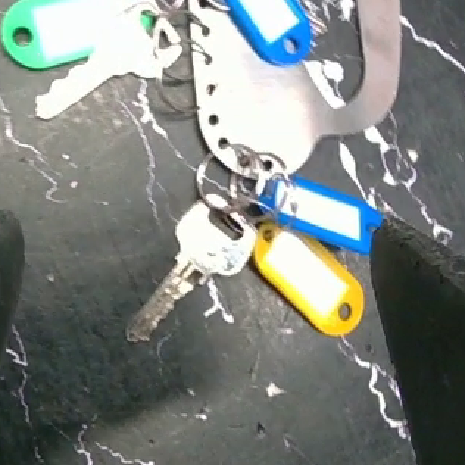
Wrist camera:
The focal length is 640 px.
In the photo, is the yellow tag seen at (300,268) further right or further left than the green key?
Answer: Right.
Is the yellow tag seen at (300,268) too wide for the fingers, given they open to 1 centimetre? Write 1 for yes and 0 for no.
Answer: 1
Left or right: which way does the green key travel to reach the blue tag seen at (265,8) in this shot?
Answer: Right.
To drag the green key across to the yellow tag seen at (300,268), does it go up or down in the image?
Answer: Down.
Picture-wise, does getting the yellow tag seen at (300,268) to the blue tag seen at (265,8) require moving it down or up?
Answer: Up.
